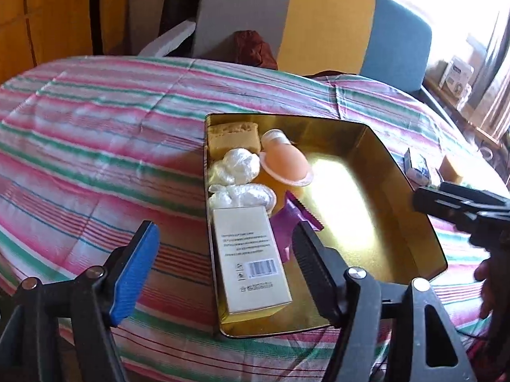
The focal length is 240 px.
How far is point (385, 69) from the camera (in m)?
0.863
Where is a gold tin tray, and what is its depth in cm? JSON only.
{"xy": [379, 199], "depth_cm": 30.9}
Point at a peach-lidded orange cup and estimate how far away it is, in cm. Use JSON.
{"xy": [285, 162], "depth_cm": 28.2}
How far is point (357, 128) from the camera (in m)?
0.361
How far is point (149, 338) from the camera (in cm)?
16.4
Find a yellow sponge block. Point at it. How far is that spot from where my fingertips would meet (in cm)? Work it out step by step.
Where the fingertips would meet: pixel (224, 221), depth ≈ 13.1 cm
Yellow sponge block: pixel (234, 138), depth ≈ 30.8 cm
Forward = object depth - fingertip depth = 30.8 - 13.1 = 17.7 cm
Right of the fingertips ≈ 1.3 cm
Down from the fingertips ≈ -6.1 cm
Total distance = sqrt(forward^2 + right^2 + down^2) = sqrt(17.7^2 + 1.3^2 + (-6.1)^2) = 18.8 cm
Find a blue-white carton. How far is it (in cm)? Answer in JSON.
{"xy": [417, 166], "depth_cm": 34.7}
